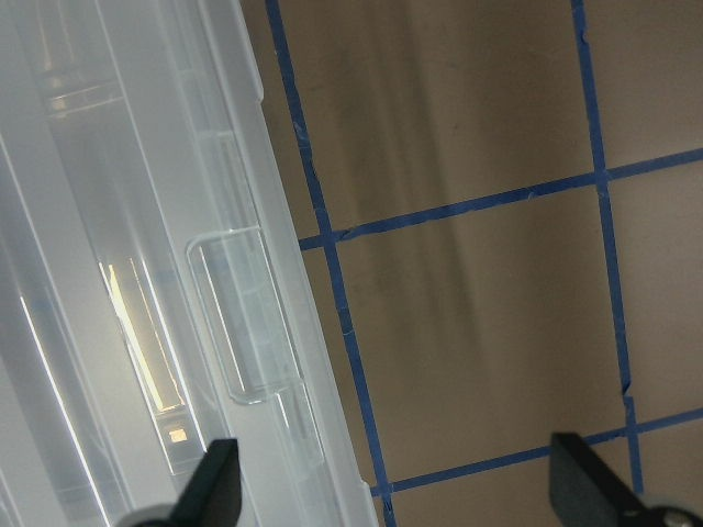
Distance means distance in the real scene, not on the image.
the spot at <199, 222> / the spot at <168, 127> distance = 2.3 in
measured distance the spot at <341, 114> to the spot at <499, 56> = 5.4 in
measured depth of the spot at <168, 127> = 11.7 in
